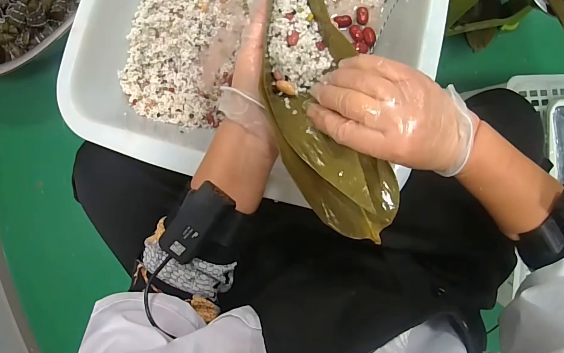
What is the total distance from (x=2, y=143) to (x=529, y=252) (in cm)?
123.5

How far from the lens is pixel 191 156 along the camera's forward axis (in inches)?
14.44

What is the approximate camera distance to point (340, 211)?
0.290 metres

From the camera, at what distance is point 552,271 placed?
0.833 ft

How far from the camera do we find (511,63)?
818mm

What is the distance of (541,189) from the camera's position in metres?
0.264

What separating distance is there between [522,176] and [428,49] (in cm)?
16.3

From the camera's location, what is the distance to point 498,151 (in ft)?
0.904

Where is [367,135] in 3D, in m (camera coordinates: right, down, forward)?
(0.062, -0.029, 0.262)

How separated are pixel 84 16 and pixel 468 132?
1.355ft

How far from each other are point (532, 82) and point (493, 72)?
372mm

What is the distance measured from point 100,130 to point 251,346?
0.270 m

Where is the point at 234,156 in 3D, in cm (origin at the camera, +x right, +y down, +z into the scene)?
(-4.1, -1.7, 31.7)

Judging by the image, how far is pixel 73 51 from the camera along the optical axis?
360 millimetres

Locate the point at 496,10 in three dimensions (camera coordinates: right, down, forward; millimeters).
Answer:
(574, -434, 790)

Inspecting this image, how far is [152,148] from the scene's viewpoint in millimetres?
362

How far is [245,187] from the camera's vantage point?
0.322 meters
